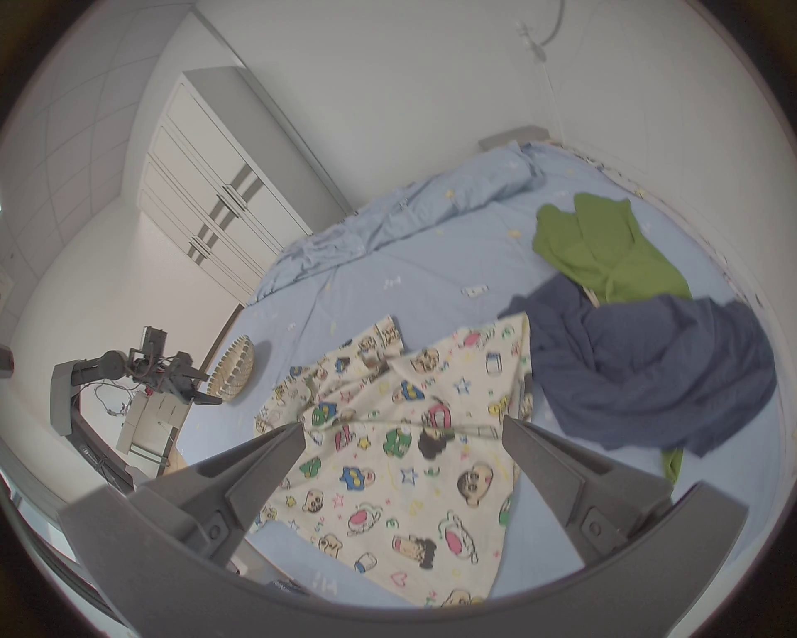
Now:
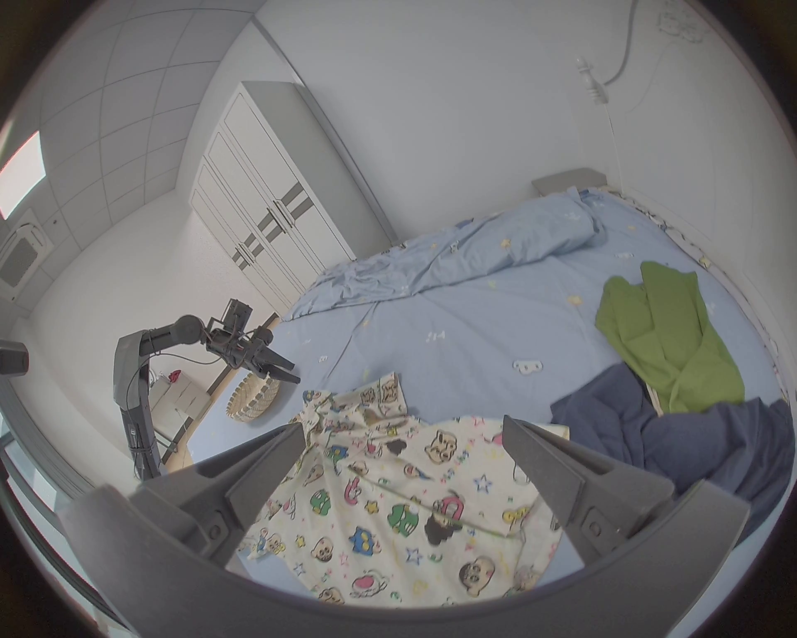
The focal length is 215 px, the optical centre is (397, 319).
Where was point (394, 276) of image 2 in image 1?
[349, 239]
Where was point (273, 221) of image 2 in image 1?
[224, 207]
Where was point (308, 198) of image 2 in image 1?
[257, 179]
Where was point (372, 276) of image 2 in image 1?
[329, 243]
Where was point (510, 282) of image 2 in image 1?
[456, 227]
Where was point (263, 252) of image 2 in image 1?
[218, 242]
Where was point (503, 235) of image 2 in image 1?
[448, 187]
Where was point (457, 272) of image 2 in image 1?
[408, 226]
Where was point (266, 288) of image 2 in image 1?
[226, 278]
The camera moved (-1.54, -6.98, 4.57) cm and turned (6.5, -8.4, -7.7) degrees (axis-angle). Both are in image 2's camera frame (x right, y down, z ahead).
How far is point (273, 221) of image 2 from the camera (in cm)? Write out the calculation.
Match in image 1: (224, 207)
Lens distortion: too large to triangulate
Estimated depth: about 143.0 cm
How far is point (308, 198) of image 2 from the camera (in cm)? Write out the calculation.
Match in image 1: (257, 179)
Lens distortion: too large to triangulate
Estimated depth: about 122.0 cm
